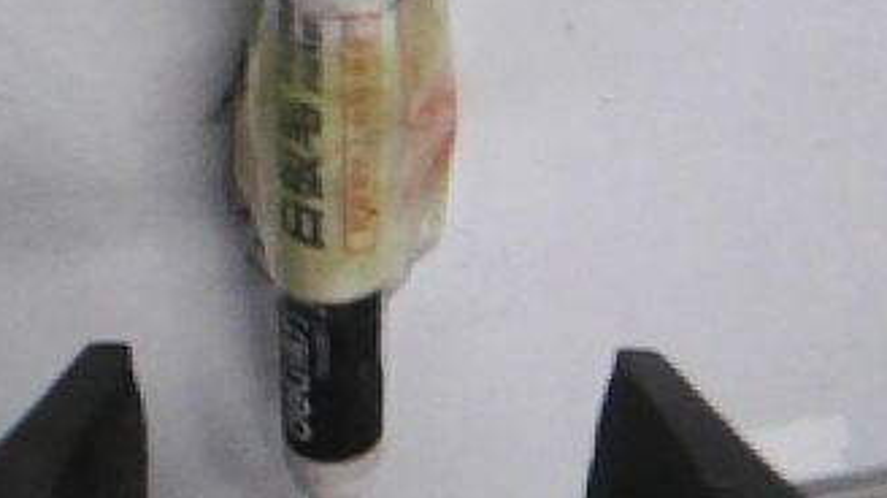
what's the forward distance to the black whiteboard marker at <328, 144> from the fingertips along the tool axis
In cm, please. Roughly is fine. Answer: Close to 5 cm.
